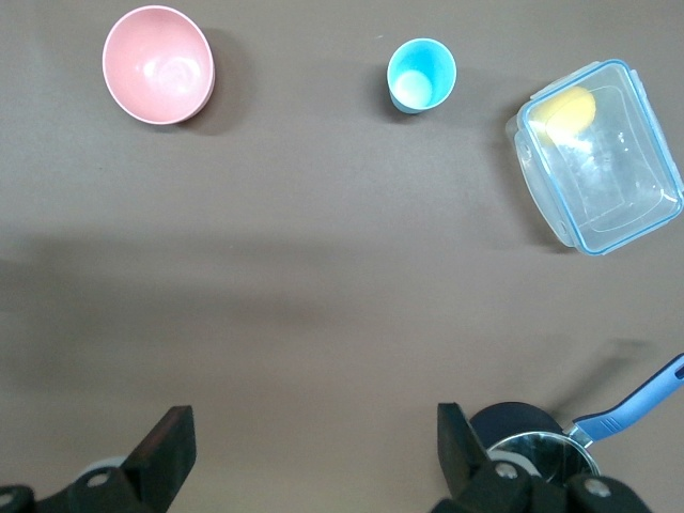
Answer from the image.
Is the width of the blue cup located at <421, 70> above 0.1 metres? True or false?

False

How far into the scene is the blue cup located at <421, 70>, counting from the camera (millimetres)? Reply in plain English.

The blue cup located at <421, 70> lies at roughly 518 millimetres from the camera.

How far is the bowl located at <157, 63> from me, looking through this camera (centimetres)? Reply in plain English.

The bowl located at <157, 63> lies at roughly 52.8 centimetres from the camera.

